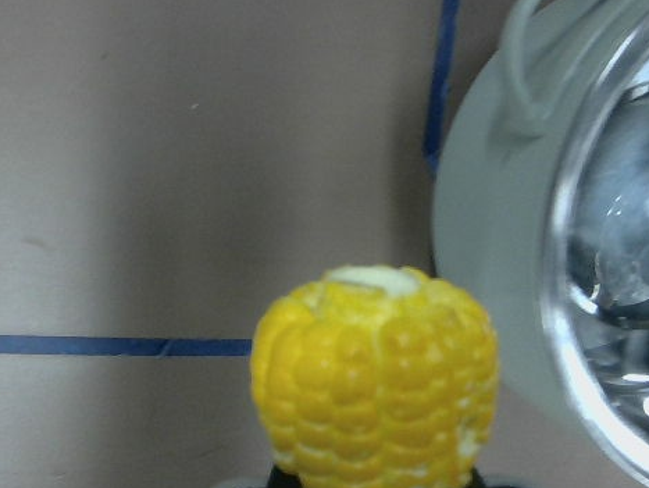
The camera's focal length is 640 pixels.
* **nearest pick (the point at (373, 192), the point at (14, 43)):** the point at (14, 43)
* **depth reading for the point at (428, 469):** 11.6 cm
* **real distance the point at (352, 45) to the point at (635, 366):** 23.2 cm
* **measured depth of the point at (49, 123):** 32.4 cm
